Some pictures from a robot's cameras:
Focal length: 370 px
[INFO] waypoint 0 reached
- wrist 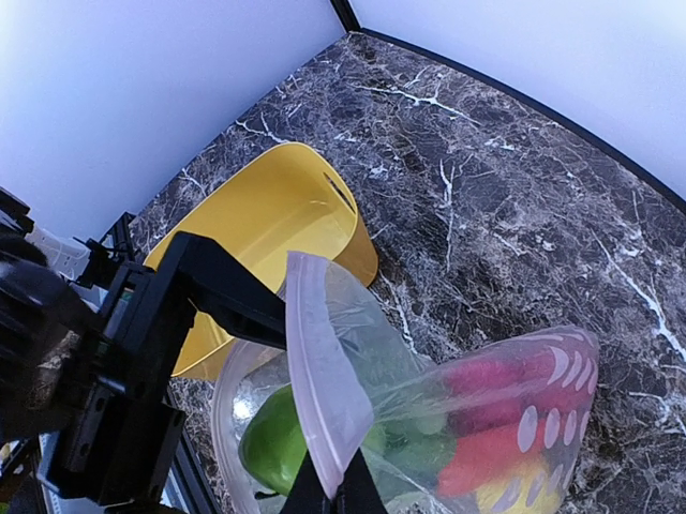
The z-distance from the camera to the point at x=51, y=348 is 7.3 cm.
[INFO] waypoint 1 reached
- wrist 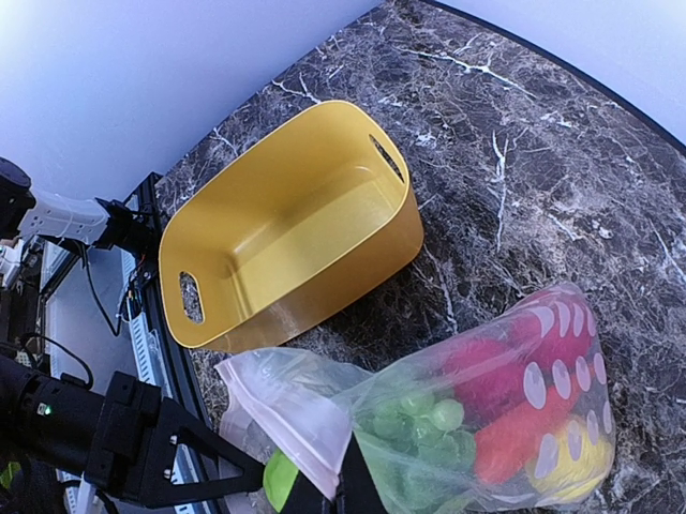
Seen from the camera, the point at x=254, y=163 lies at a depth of 45.2 cm.
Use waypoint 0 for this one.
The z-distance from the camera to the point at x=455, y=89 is 53.9 cm.
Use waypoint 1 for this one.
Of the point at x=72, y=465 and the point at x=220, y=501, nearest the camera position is the point at x=72, y=465.
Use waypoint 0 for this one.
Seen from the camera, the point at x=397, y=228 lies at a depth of 47.4 cm.
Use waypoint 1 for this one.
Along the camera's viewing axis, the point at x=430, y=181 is 44.4 cm out.
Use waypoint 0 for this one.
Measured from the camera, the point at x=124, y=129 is 67.3 cm away.
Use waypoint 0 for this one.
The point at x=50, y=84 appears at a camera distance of 51.9 cm.
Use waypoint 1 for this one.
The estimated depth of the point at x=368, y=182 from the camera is 48.0 cm.
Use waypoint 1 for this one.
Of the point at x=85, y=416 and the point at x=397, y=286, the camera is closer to the point at x=85, y=416.
